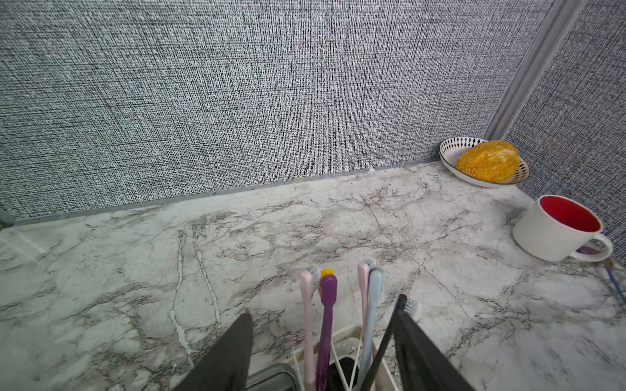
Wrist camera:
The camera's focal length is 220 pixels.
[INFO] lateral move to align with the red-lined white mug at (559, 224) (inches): right: 15
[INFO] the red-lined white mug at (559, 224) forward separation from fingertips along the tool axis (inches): 9
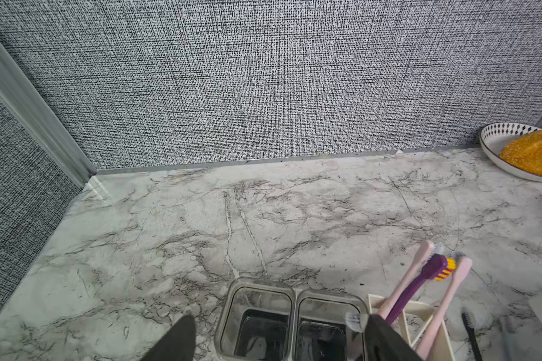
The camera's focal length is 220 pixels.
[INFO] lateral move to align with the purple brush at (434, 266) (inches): right: 5
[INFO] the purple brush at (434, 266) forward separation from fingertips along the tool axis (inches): 3
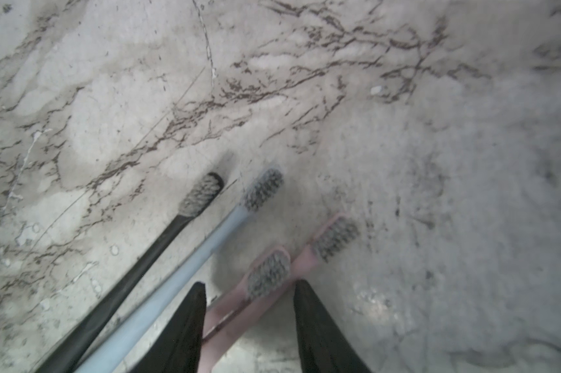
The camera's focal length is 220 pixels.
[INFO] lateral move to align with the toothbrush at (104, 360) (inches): left: 3
